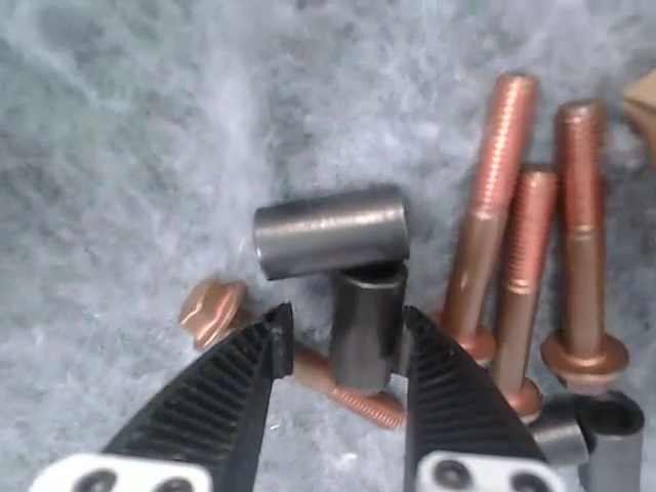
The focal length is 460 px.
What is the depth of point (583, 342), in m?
0.139
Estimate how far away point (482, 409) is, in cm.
9.1
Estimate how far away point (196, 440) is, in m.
0.082
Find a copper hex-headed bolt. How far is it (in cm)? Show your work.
Pixel: (586, 358)
Endpoints: (557, 116), (589, 393)
Size in the image = √((589 − 557)² + (393 − 116)²) = 279 px
Physical size ≈ 8.4 cm
Distance from the camera = focal length × physical size / size in the image = 460 × 8.4 / 279 = 13.8 cm
